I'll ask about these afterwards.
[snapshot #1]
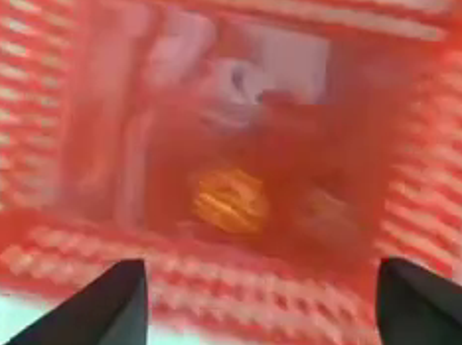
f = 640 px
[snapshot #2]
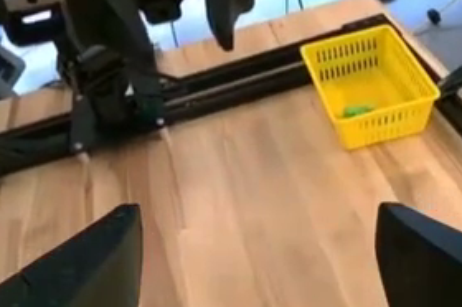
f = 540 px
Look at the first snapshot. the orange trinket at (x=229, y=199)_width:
1.0 inches
